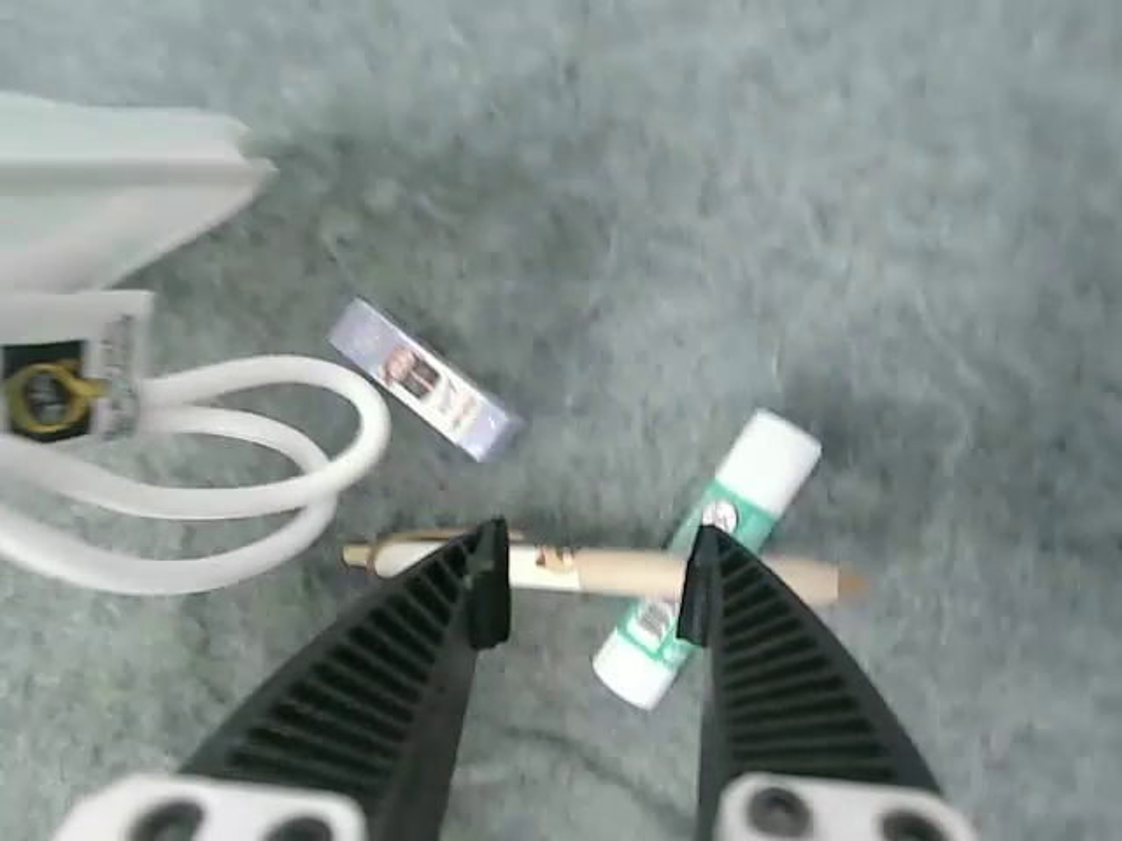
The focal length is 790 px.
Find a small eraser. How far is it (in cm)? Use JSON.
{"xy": [391, 358], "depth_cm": 22.8}
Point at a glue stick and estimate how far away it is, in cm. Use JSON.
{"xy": [768, 463], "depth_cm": 19.9}
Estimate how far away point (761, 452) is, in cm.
20.0
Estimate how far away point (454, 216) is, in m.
0.246
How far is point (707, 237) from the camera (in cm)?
22.8
